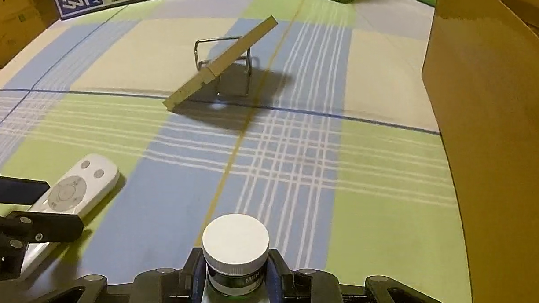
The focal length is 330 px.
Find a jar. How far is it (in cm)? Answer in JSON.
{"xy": [234, 242], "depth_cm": 12.7}
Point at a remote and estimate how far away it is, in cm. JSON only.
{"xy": [93, 177], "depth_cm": 21.6}
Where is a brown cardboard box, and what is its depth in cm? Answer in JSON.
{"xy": [511, 107], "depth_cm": 11.8}
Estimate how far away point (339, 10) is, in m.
0.386
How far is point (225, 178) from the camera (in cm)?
22.4
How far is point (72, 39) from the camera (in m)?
0.421
